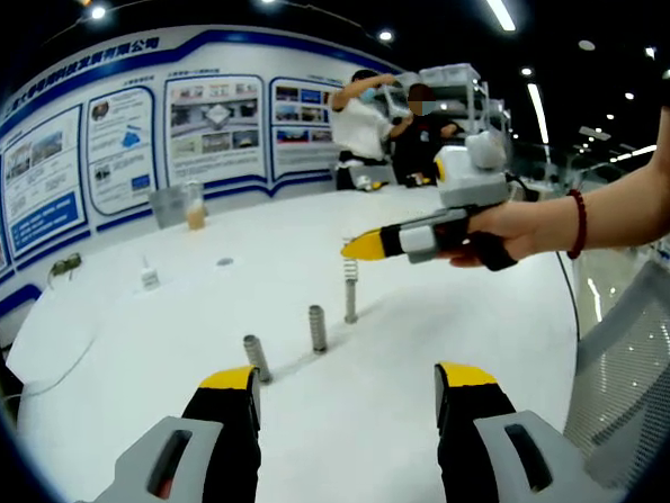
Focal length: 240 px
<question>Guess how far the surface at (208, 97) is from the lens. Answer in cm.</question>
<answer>Somewhere near 156.2 cm.</answer>
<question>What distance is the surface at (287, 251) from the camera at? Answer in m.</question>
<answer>The surface at (287, 251) sits about 0.523 m away.</answer>
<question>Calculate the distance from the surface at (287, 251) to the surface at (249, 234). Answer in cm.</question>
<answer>It's about 19.4 cm.</answer>
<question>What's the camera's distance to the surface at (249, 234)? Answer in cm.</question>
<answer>The depth is 65.0 cm.</answer>
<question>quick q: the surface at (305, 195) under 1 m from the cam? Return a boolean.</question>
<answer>false</answer>
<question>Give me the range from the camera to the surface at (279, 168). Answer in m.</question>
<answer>Approximately 2.269 m.</answer>
